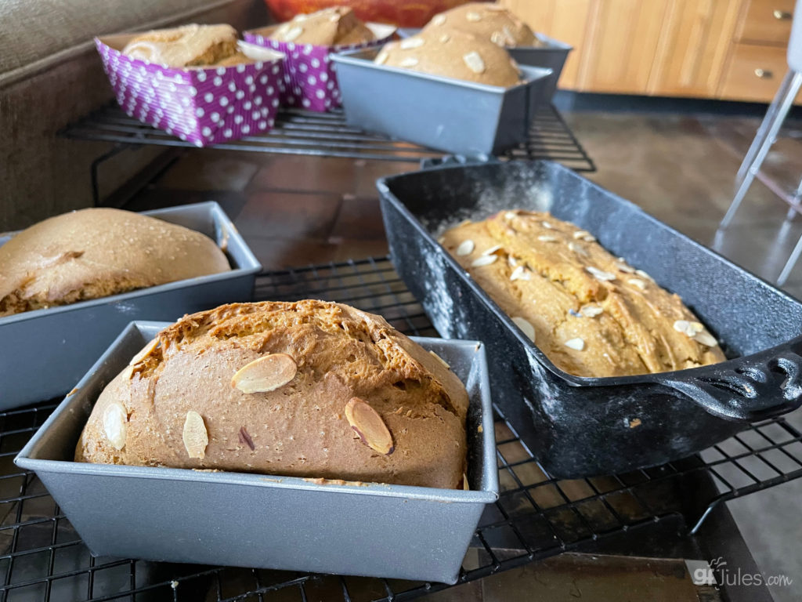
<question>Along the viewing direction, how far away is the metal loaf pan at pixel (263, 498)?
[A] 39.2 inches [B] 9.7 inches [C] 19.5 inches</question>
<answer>[B]</answer>
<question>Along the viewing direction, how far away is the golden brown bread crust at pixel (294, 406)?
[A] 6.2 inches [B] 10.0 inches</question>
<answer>[B]</answer>
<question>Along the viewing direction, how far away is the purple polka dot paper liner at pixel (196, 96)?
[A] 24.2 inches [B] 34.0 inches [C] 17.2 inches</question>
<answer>[C]</answer>
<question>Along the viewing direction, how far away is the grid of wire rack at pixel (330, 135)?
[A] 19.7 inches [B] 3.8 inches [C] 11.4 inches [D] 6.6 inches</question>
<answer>[A]</answer>
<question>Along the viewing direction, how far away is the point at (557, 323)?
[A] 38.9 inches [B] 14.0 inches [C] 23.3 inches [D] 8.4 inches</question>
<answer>[B]</answer>
